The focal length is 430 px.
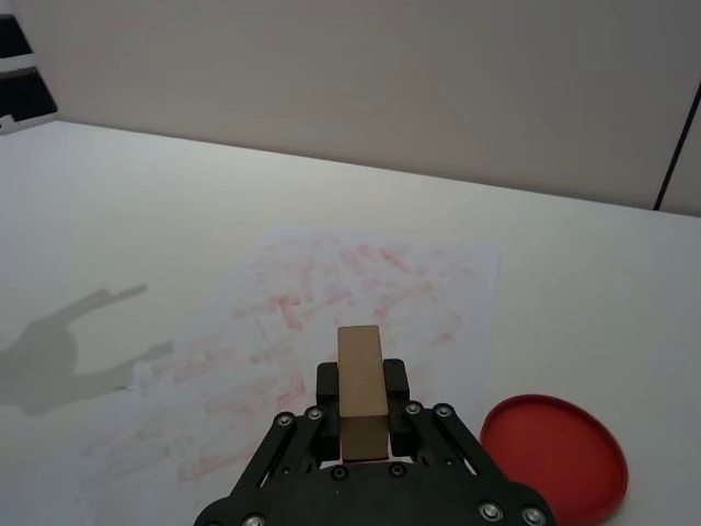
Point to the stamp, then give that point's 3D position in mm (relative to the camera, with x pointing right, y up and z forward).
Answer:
(360, 389), at (3, -45, 153)

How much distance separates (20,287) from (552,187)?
50.7cm

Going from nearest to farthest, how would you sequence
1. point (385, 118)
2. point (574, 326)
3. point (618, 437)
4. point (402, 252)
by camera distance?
point (618, 437), point (574, 326), point (402, 252), point (385, 118)

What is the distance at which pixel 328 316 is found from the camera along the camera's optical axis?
1.000 feet

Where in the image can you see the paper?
[307,307]

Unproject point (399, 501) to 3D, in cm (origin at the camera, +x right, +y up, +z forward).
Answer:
(1.1, -5.7, 10.1)

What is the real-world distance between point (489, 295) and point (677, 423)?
5.14 inches

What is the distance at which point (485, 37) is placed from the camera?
428mm

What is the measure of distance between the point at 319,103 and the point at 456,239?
27.8 cm

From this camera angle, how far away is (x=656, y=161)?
40.7cm

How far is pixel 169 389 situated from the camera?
0.27 m

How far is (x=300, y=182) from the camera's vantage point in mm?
480

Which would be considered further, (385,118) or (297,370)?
(385,118)

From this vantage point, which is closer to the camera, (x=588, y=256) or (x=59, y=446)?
(x=59, y=446)

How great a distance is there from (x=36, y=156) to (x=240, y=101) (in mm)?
279

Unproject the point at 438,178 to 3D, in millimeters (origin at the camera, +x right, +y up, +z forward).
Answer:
(97, 96, 488)

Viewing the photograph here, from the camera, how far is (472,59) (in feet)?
1.45

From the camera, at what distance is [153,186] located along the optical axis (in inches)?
18.98

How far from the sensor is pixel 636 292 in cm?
31.2
